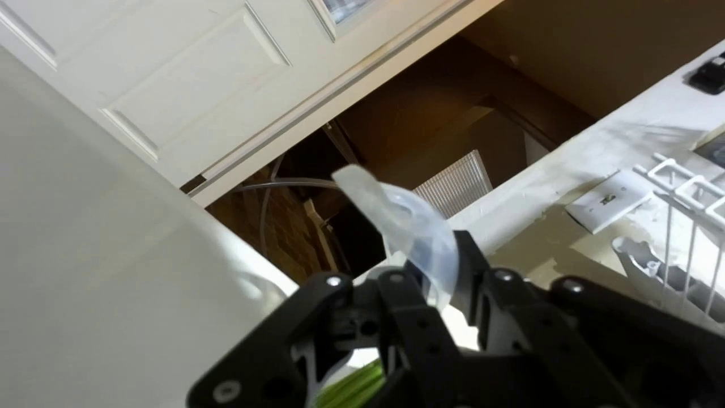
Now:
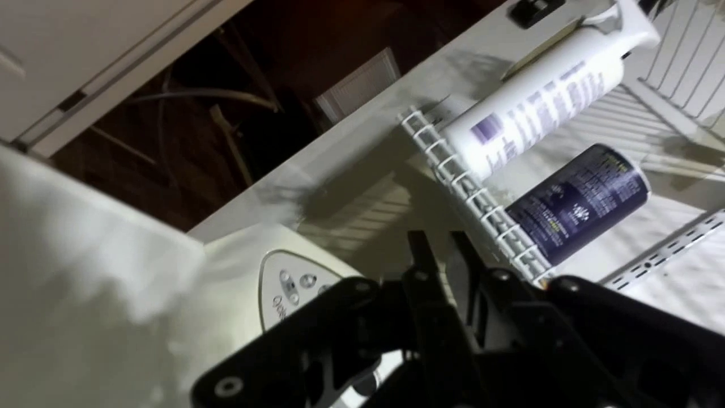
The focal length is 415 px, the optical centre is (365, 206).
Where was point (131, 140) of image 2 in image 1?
[234, 227]
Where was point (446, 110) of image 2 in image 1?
[619, 187]
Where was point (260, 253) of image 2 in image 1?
hidden
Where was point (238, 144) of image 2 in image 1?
[327, 237]
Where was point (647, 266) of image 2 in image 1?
out of view
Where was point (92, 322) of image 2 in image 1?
out of view
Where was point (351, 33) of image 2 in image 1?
[444, 134]
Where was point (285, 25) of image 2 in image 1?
[380, 127]
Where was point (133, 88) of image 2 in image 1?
[248, 173]
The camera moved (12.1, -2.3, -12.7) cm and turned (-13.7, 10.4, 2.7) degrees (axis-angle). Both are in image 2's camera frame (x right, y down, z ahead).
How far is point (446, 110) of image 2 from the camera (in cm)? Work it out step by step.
Same point in image 1: (619, 187)
Lens distortion: small
Corrected for the turn = (619, 187) rotated by (13.7, -10.4, -2.7) degrees = (529, 81)
Disparity in x = 529 - 446 = 83 px
Pixels from centre = 529 - 365 = 164 px
Depth = (focal length × move right - pixels from centre × move ahead) / disparity = (415 × 12.1 - 164 × (-12.7)) / 83 = (5021.5 - (-2082.8)) / 83 = 7104.3 / 83 = 85.6 cm
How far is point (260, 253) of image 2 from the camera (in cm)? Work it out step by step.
Same point in image 1: hidden, so can't triangulate
Depth ≈ 49.1 cm
